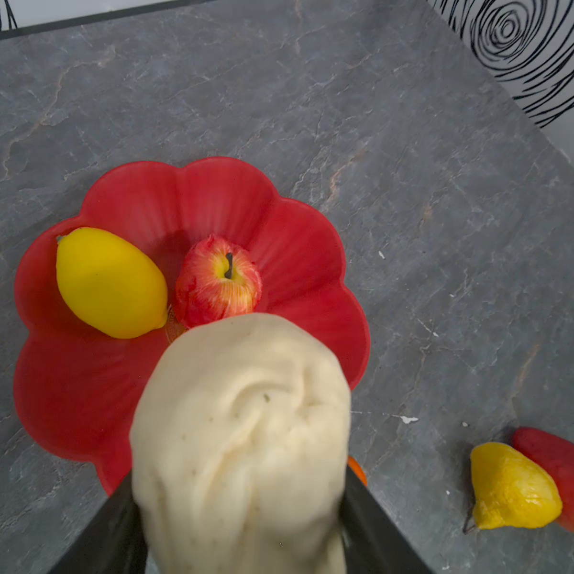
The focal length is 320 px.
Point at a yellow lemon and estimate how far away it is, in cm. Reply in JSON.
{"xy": [109, 283], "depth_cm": 21.6}
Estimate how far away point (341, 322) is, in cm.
25.8
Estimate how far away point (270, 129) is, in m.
0.367
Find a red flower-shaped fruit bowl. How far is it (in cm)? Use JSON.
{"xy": [233, 208], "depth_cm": 29.3}
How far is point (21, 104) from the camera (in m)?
0.325
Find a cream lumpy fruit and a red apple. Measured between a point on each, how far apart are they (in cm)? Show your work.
Cream lumpy fruit: at (243, 436), depth ≈ 7.1 cm
Red apple: at (215, 283), depth ≈ 22.1 cm
Difference in the image plane ≈ 4.0 cm
Depth difference = 22.1 - 7.1 = 15.0 cm
Straight-line distance = sqrt(difference in the image plane^2 + depth difference^2) = sqrt(4.0^2 + 15.0^2) = 15.5 cm
